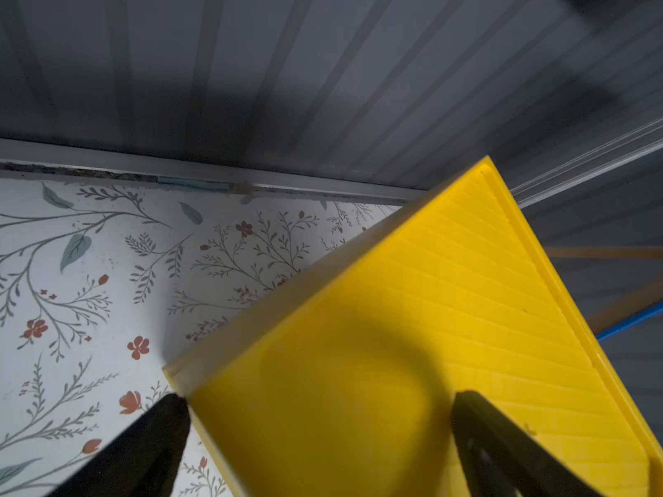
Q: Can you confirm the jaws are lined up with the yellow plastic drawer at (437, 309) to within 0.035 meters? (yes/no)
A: no
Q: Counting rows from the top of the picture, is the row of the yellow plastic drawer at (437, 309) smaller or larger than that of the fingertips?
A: smaller
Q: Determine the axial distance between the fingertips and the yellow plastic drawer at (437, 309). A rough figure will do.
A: 1 inch
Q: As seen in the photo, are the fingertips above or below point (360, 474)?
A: above
